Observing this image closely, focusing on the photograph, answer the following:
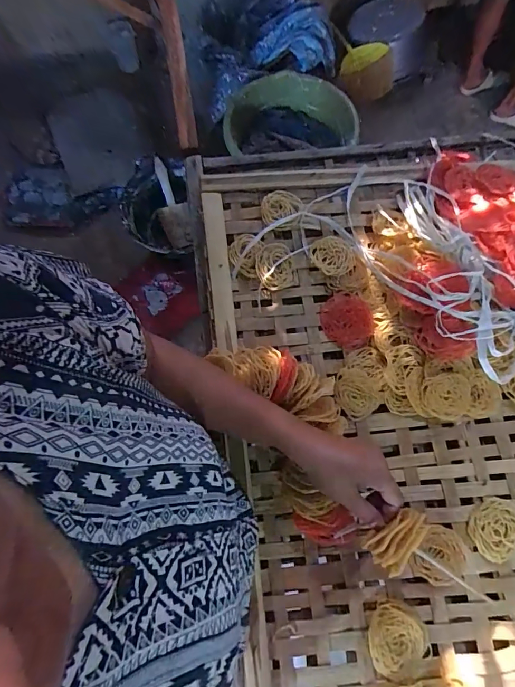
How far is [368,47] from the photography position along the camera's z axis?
199.2 centimetres

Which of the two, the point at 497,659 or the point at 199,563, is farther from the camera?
the point at 497,659

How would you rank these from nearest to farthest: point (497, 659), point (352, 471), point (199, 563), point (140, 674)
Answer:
1. point (140, 674)
2. point (199, 563)
3. point (352, 471)
4. point (497, 659)

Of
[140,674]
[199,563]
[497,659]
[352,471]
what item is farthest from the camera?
[497,659]

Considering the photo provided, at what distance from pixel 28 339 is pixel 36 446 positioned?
61 mm

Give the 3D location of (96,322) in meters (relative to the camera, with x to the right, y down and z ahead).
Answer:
(-0.119, -0.016, 0.302)

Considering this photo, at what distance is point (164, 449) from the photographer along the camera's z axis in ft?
1.07

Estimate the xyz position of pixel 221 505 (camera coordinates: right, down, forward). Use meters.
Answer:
(-0.033, 0.149, 0.378)

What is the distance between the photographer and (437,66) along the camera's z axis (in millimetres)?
2122

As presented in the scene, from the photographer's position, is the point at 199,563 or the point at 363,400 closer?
the point at 199,563

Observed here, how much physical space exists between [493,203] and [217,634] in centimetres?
64.0

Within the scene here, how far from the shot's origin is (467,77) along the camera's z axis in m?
2.15

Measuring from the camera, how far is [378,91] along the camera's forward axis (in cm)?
220.3

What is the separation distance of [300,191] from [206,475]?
451mm

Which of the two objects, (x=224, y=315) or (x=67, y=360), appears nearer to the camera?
(x=67, y=360)

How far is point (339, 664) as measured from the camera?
1.519 feet

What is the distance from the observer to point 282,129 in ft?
6.28

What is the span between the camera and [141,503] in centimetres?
30.2

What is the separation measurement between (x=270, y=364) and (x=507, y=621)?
405 millimetres

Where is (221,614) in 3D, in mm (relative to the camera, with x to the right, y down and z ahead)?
(-28, 216, 329)

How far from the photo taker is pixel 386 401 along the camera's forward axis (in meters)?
0.55

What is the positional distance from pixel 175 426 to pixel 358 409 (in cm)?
27.5

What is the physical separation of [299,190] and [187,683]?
0.59 m
